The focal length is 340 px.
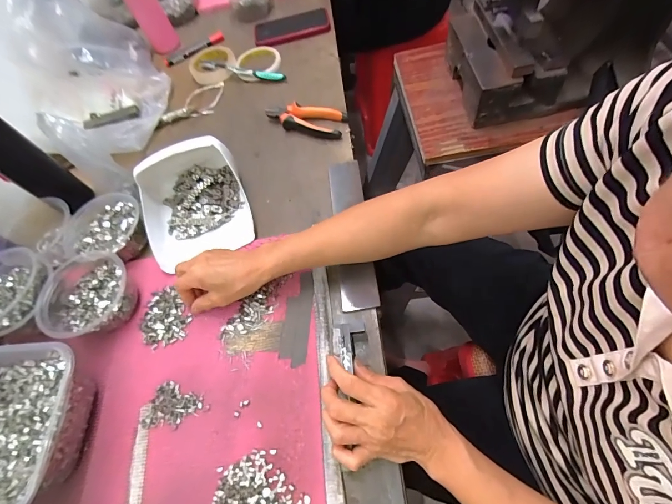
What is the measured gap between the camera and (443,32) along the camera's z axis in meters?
1.140

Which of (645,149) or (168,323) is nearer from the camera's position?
(645,149)

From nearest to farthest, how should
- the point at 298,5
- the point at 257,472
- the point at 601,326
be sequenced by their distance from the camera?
the point at 601,326
the point at 257,472
the point at 298,5

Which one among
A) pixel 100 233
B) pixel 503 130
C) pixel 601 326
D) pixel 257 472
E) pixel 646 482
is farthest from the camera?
pixel 503 130

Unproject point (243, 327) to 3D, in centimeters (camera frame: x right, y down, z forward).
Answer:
(-11.9, 9.7, 43.8)

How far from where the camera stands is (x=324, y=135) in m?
0.579

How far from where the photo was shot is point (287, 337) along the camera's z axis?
1.408 feet

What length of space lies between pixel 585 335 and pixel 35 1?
99.9 cm

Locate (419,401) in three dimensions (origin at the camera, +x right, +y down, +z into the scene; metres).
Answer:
(0.088, 0.156, 0.357)

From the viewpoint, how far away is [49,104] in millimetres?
705

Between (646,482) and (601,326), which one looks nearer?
(646,482)

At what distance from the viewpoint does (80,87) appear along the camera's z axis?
713mm

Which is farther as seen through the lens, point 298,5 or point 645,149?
point 298,5

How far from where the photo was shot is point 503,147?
0.571m

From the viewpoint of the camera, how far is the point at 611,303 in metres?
0.258

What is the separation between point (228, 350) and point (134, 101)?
0.578 m

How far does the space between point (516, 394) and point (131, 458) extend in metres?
0.479

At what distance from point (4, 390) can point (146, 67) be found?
2.137 feet

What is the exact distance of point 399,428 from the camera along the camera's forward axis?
0.334 m

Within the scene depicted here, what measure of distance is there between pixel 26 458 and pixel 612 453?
1.785 ft

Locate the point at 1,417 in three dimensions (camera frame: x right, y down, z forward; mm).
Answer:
(-389, 193, 397)

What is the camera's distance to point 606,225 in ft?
0.865

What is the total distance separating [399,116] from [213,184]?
485 mm
